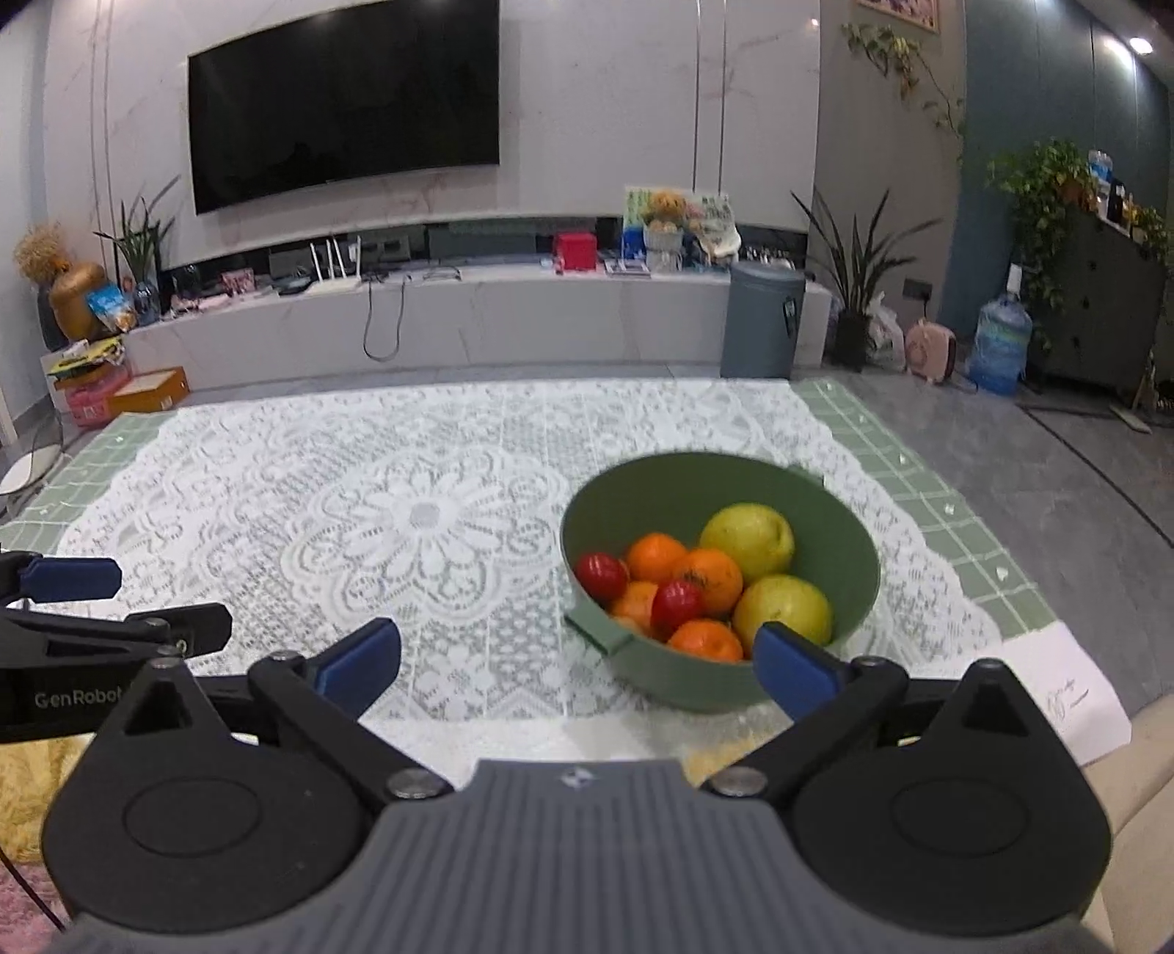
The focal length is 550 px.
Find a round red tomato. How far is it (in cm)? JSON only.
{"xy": [601, 574], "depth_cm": 33.1}
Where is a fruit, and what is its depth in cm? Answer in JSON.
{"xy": [756, 534], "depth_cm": 35.0}
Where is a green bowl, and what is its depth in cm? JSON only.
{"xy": [674, 494], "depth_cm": 40.1}
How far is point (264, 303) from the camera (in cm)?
167.6
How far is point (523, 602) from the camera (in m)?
0.386
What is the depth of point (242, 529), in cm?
44.3
